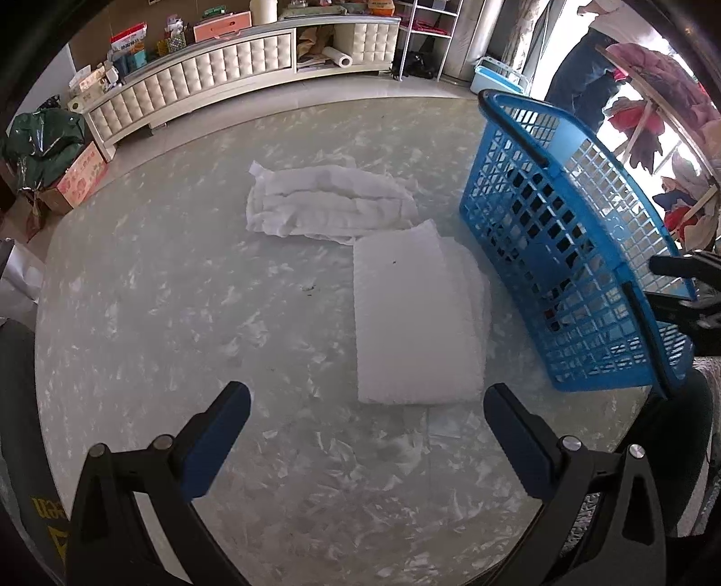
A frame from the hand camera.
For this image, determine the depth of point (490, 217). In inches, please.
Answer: 8.6 in
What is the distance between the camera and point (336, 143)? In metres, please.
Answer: 0.300 m
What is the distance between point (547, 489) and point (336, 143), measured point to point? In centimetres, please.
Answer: 36.3 cm
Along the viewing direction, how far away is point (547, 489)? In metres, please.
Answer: 0.051 m
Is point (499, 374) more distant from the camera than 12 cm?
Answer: yes
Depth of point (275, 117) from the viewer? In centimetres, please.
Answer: 31.7 cm
